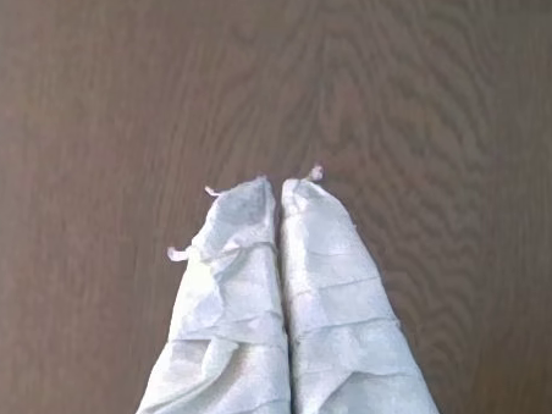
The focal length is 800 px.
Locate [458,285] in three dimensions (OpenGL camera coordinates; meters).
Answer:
(0.135, -0.059, -0.609)

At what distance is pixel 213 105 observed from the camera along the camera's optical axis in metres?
0.604

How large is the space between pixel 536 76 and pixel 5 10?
0.403 meters

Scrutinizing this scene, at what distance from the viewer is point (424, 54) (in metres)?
0.616

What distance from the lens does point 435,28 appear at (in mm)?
617

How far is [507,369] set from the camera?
1.993 ft

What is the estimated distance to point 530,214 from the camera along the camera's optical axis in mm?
614

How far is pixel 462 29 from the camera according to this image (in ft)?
2.026

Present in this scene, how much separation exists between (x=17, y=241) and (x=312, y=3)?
28.7cm

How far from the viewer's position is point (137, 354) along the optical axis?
59.1 centimetres

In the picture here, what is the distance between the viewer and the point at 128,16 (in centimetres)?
60.2

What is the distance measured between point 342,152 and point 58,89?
221 millimetres

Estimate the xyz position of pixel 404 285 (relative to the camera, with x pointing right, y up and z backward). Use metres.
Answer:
(0.095, -0.059, -0.606)

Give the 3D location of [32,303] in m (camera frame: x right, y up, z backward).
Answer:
(-0.186, -0.073, -0.587)

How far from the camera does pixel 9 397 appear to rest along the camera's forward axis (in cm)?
58.4
